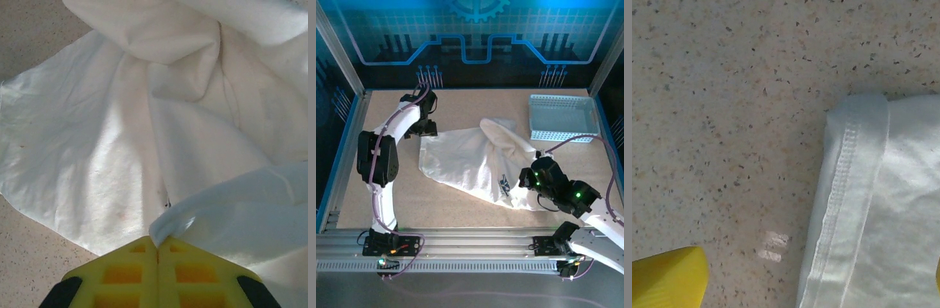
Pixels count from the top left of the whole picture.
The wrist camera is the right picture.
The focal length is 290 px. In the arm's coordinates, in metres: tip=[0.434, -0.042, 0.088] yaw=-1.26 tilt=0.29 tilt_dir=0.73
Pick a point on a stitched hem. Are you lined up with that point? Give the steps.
Stitched hem: pixel (846, 175)
Going straight down, the gripper lands at: (832, 216)
Error right in the image ≈ 0.006 m
Error up in the image ≈ 0.020 m
Image right, in the arm's axes = (cos(yaw), sin(yaw)) = (cos(-1.26), sin(-1.26)) = (0.306, -0.952)
Image up, in the arm's axes = (-sin(yaw), cos(yaw)) = (0.952, 0.306)
Move = error right · image right + error up · image up = 0.006 · (0.306, -0.952) + 0.020 · (0.952, 0.306) = (0.021, 0.000) m
New position = tip + move = (0.434, -0.042) + (0.021, 0.000) = (0.455, -0.042) m
Distance to move = √(0.021² + 0.000²) = 0.021 m
Lined up (within 0.02 m)? 0.021 ≥ 0.02, so no
